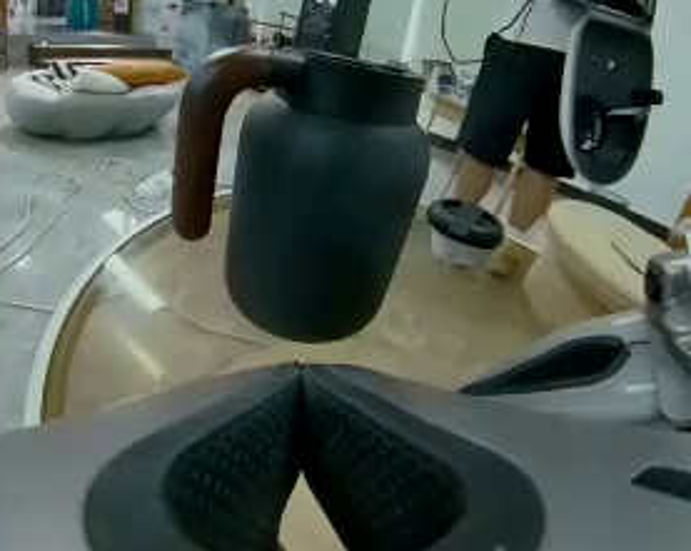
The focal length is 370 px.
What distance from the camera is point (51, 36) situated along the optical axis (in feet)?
8.844

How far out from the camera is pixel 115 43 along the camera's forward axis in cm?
302.0

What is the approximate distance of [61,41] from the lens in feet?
8.595

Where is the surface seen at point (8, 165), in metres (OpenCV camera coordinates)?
(-1.350, -0.377, 1.118)

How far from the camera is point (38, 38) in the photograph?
8.281ft

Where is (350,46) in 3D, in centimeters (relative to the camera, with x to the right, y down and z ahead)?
(8.1, -179.3, 261.8)

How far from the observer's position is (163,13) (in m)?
3.414

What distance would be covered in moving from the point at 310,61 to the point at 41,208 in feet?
4.189

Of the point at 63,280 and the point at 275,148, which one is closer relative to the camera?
the point at 275,148

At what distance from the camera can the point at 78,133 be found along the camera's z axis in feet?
4.605

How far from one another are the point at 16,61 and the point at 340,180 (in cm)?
433.0

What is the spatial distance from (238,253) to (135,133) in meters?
1.898

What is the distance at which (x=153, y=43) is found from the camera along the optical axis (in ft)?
11.307

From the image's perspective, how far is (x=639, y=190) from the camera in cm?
234.0

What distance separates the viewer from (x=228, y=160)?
5.557 ft

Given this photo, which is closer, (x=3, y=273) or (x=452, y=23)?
(x=3, y=273)

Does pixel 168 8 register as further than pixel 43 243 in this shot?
Yes

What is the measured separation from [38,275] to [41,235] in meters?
0.197

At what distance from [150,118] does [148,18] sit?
12.610ft

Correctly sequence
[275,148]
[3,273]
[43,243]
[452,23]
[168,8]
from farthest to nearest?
[168,8] > [452,23] > [43,243] > [3,273] > [275,148]

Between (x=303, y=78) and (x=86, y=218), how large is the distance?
3.846 feet

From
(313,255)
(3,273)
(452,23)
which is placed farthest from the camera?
(452,23)

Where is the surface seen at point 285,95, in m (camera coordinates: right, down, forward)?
(-0.034, -0.104, 0.201)
